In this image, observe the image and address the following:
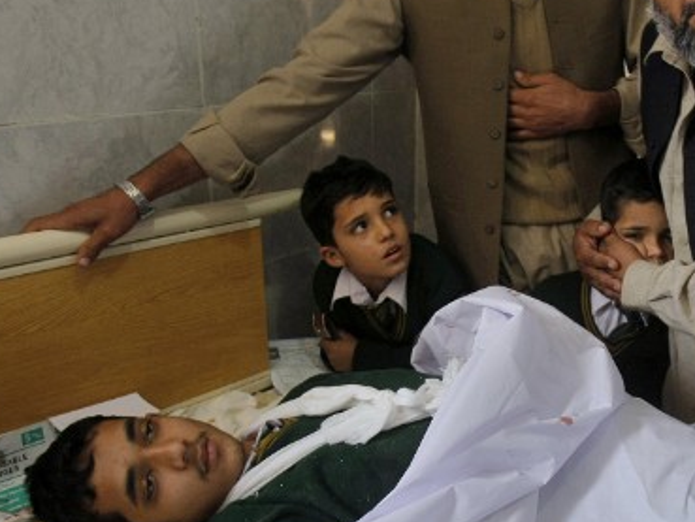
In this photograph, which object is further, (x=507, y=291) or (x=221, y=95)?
(x=221, y=95)

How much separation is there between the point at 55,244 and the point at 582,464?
3.30 ft

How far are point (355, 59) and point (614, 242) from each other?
0.70 metres

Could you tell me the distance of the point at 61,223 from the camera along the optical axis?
4.79 ft

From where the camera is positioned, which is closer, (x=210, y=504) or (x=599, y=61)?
(x=210, y=504)

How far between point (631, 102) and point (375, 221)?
65 centimetres

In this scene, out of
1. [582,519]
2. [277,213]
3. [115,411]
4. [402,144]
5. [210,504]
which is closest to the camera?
[582,519]

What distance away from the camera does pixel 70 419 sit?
151 cm

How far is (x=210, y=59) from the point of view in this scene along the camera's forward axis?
5.77 feet

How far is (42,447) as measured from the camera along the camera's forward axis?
1.45 m

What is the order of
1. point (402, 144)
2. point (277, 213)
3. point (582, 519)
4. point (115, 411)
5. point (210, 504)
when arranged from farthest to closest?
point (402, 144)
point (277, 213)
point (115, 411)
point (210, 504)
point (582, 519)

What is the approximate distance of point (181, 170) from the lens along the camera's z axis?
1565 mm

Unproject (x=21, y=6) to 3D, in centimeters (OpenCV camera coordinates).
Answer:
(-59, -47, 143)

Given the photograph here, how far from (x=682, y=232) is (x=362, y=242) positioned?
699 millimetres

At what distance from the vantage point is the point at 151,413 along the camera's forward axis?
4.76ft

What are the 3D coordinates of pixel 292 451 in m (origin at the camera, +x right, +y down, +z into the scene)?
(-0.09, 0.31, 1.24)

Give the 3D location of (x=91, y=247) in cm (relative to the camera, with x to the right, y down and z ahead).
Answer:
(-48, -3, 146)

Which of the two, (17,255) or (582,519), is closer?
(582,519)

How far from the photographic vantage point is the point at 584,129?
5.47 feet

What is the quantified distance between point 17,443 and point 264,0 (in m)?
1.12

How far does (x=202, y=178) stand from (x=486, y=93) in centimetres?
65

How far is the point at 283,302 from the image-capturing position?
210cm

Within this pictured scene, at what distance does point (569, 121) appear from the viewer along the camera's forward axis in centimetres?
163
